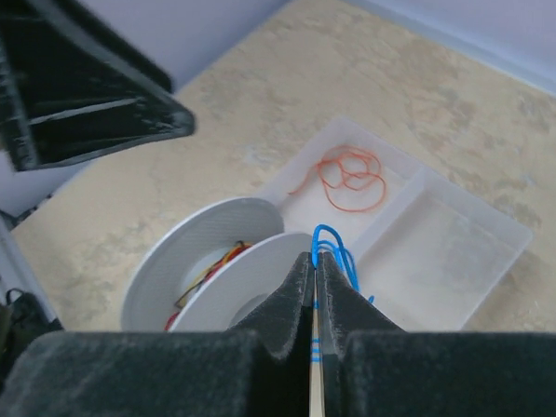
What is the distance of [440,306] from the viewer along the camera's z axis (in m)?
0.443

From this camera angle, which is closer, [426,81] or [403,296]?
[403,296]

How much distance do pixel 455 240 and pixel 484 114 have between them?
0.202 meters

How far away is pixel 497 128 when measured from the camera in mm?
531

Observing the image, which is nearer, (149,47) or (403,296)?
(403,296)

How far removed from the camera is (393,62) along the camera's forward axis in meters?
0.644

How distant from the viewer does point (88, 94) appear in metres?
0.195

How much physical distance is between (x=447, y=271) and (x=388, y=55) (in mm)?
381

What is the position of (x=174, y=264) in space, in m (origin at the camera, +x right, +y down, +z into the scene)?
(-0.092, 0.051, 0.377)

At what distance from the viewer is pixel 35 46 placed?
0.177 metres

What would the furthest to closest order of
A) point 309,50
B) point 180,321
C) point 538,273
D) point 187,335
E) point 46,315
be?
point 309,50 > point 46,315 > point 538,273 > point 180,321 > point 187,335

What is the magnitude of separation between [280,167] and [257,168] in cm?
3.6

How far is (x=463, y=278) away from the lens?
0.450 metres

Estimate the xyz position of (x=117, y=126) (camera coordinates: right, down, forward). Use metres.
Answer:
(-0.078, -0.041, 0.209)

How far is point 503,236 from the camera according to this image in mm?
449

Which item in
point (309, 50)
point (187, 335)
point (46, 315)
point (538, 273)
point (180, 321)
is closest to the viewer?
point (187, 335)

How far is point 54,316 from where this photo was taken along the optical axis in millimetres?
596

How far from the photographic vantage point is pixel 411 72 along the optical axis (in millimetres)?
623

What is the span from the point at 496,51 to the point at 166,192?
0.556 metres

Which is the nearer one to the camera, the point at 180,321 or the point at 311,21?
the point at 180,321

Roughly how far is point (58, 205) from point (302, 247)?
498mm

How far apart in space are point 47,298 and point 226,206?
0.393m

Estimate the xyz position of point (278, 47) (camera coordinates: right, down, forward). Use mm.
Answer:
(2, -290, 738)
